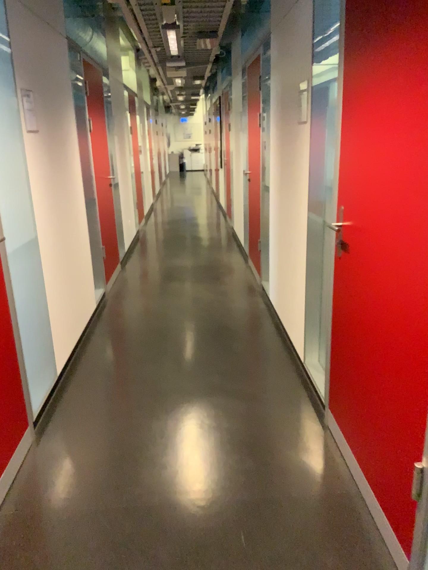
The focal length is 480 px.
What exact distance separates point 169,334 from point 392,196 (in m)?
2.40

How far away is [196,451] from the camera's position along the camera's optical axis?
2.27 meters

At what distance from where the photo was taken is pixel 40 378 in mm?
2516

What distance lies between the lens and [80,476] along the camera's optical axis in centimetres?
211

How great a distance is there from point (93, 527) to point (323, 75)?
2.19 meters

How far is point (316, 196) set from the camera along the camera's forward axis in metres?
2.58

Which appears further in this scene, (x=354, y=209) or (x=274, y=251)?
(x=274, y=251)

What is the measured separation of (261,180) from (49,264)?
224cm

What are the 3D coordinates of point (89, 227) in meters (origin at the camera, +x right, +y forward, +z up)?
(-1.05, 4.04, 0.44)

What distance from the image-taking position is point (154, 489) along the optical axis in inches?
79.8

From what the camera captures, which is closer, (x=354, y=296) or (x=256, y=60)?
(x=354, y=296)

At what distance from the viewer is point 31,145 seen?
2625mm

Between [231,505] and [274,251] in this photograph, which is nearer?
[231,505]

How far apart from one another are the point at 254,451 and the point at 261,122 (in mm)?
2867

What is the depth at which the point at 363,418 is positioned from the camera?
1.88m

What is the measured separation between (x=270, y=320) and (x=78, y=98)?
240 centimetres

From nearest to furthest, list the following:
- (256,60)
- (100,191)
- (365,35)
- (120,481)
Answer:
1. (365,35)
2. (120,481)
3. (256,60)
4. (100,191)

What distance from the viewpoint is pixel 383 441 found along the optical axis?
167 centimetres

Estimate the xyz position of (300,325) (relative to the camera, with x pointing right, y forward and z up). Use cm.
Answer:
(56, 304, -30)

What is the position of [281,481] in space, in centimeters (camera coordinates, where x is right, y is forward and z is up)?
(29, 206, -87)

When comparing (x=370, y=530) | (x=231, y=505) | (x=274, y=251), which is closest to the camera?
(x=370, y=530)

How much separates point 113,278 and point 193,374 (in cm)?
225

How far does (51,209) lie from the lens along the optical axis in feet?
9.53
